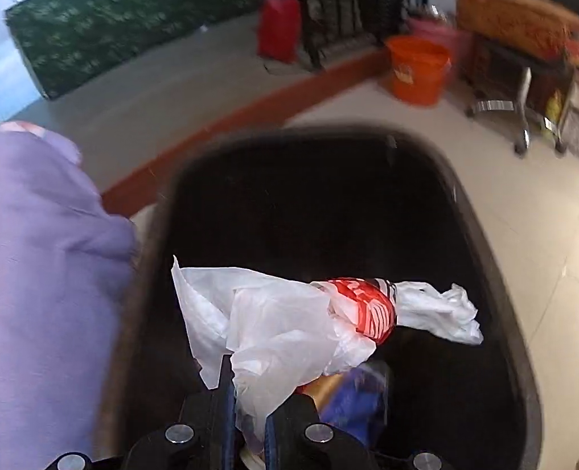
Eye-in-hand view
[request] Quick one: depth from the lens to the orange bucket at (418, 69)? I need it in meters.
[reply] Somewhere near 1.296 meters.
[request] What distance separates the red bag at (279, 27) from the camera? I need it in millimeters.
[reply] The depth is 1410 millimeters.
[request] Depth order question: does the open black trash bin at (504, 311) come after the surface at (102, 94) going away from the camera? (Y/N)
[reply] N
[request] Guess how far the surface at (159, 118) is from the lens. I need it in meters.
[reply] It's roughly 1.272 meters from the lens.
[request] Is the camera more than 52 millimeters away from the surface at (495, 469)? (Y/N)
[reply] Y
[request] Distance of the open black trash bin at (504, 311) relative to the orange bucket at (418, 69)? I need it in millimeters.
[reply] About 1429 millimeters.
